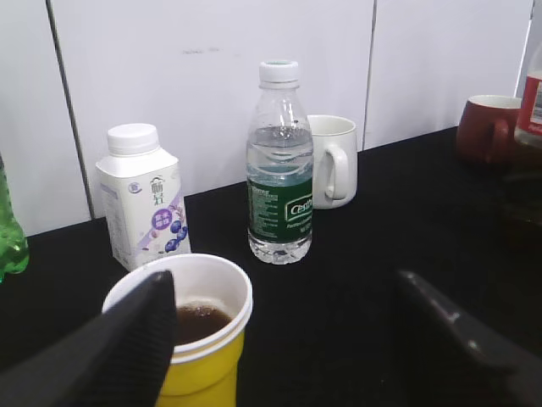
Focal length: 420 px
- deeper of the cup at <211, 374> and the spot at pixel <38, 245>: the spot at pixel <38, 245>
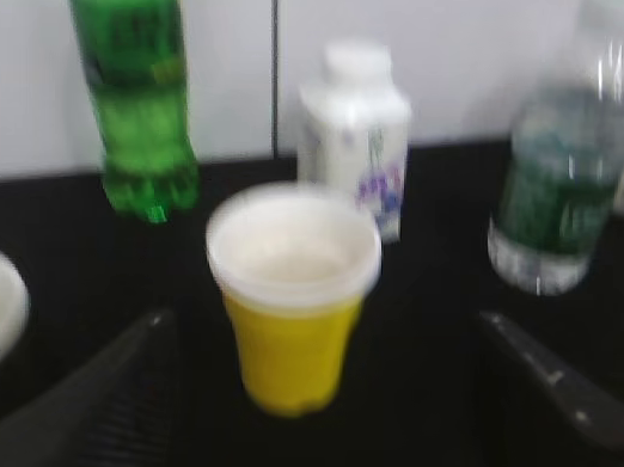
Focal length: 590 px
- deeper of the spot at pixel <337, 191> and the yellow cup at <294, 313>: the spot at pixel <337, 191>
